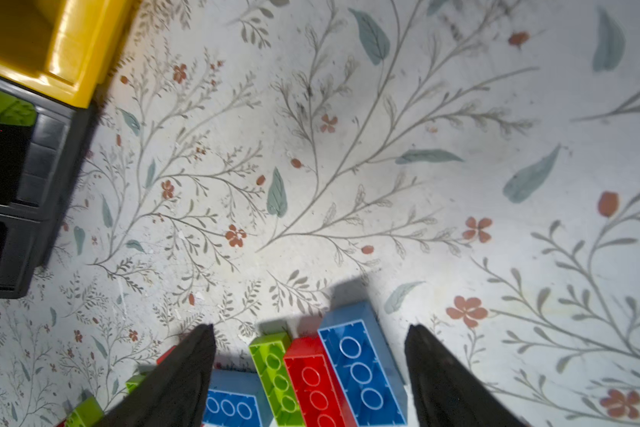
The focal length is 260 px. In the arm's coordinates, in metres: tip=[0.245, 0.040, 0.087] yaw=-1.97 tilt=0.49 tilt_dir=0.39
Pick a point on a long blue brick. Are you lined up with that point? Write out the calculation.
Long blue brick: at (358, 361)
Where the gripper would land: (358, 259)
Error right in the picture: about 0.006 m
Error up in the picture: about -0.053 m
Picture right, in the arm's axes = (cos(yaw), sin(yaw)) = (cos(-1.97), sin(-1.97)) = (-0.389, -0.921)
Picture up, in the arm's axes = (-sin(yaw), cos(yaw)) = (0.921, -0.389)
Move = error right * picture right + error up * picture up = 0.006 * (-0.389, -0.921) + (-0.053) * (0.921, -0.389) = (-0.051, 0.015) m
New position = tip + move = (0.245, 0.040) + (-0.051, 0.015) = (0.194, 0.055) m
Length of the move = sqrt((-0.051)^2 + 0.015^2) = 0.053 m
Lined up (within 0.02 m)? 0.053 >= 0.02, so no
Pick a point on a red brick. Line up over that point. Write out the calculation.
Red brick: at (314, 385)
Where the gripper would land: (358, 259)
Error right in the picture: about -0.024 m
Error up in the picture: about -0.077 m
Picture right, in the arm's axes = (cos(yaw), sin(yaw)) = (cos(-1.97), sin(-1.97)) = (-0.389, -0.921)
Picture up, in the arm's axes = (-sin(yaw), cos(yaw)) = (0.921, -0.389)
Move = error right * picture right + error up * picture up = -0.024 * (-0.389, -0.921) + (-0.077) * (0.921, -0.389) = (-0.062, 0.052) m
New position = tip + move = (0.245, 0.040) + (-0.062, 0.052) = (0.183, 0.092) m
Length of the move = sqrt((-0.062)^2 + 0.052^2) = 0.081 m
Lined up before the move (within 0.02 m)? 0.081 >= 0.02, so no
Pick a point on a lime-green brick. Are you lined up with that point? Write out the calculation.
Lime-green brick: at (274, 370)
Where the gripper would land: (358, 259)
Error right in the picture: about -0.059 m
Error up in the picture: about -0.086 m
Picture right, in the arm's axes = (cos(yaw), sin(yaw)) = (cos(-1.97), sin(-1.97)) = (-0.389, -0.921)
Picture up, in the arm's axes = (-sin(yaw), cos(yaw)) = (0.921, -0.389)
Move = error right * picture right + error up * picture up = -0.059 * (-0.389, -0.921) + (-0.086) * (0.921, -0.389) = (-0.056, 0.088) m
New position = tip + move = (0.245, 0.040) + (-0.056, 0.088) = (0.189, 0.128) m
Length of the move = sqrt((-0.056)^2 + 0.088^2) = 0.104 m
Lined up (within 0.02 m)? 0.104 >= 0.02, so no
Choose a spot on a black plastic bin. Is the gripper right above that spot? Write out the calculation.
Black plastic bin: at (49, 159)
Where the gripper would land: (358, 259)
Error right in the picture: about -0.259 m
Error up in the picture: about 0.060 m
Picture right, in the arm's axes = (cos(yaw), sin(yaw)) = (cos(-1.97), sin(-1.97)) = (-0.389, -0.921)
Picture up, in the arm's axes = (-sin(yaw), cos(yaw)) = (0.921, -0.389)
Move = error right * picture right + error up * picture up = -0.259 * (-0.389, -0.921) + 0.060 * (0.921, -0.389) = (0.156, 0.215) m
New position = tip + move = (0.245, 0.040) + (0.156, 0.215) = (0.401, 0.255) m
Length of the move = sqrt(0.156^2 + 0.215^2) = 0.266 m
Lined up (within 0.02 m)? 0.266 >= 0.02, so no
